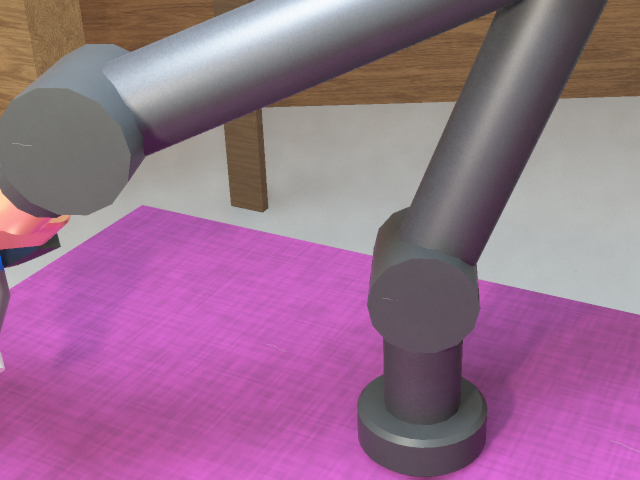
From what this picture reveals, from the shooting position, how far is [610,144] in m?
3.447

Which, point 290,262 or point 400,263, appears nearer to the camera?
point 400,263

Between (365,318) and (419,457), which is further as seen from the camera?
(365,318)

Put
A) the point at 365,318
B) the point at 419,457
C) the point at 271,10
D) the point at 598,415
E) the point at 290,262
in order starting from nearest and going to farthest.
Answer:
the point at 271,10
the point at 419,457
the point at 598,415
the point at 365,318
the point at 290,262

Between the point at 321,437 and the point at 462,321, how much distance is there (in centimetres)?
17.4

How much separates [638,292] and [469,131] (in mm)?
2083

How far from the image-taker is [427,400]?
69.5cm

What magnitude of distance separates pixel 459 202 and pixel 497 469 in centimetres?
22.0

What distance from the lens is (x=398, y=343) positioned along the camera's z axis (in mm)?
660

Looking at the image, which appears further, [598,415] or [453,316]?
[598,415]

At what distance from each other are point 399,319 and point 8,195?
26.7 cm

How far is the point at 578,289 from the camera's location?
255.7 centimetres

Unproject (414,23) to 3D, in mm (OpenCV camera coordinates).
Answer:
(53, -122, 536)

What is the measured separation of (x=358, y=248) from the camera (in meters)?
2.811

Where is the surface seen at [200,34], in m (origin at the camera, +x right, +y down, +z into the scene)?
(-0.067, -0.115, 0.533)

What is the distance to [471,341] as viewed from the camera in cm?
86.3

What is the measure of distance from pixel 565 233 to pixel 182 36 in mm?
2450

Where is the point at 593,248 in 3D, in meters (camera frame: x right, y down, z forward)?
(0.793, 0.025, 2.757)

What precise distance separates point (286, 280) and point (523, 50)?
0.460 m

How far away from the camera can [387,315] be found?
0.650 metres

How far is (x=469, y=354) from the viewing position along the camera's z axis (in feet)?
2.772

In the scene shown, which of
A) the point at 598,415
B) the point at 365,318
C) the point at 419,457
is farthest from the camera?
the point at 365,318

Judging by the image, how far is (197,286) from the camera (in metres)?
0.969
